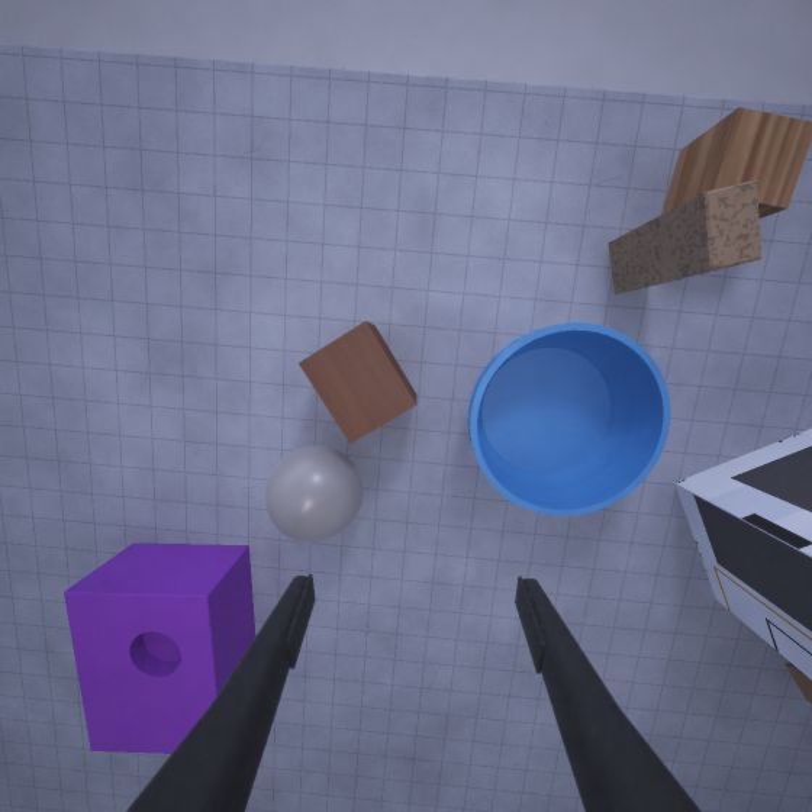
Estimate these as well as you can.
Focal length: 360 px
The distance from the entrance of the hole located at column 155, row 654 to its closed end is 10 millimetres.
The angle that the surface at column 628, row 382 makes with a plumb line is 17°.
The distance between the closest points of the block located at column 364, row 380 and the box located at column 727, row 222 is 124 millimetres.
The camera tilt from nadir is 10°.
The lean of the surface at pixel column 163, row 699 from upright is 90°.
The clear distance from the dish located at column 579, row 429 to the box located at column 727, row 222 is 27 millimetres.
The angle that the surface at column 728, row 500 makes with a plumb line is 0°.
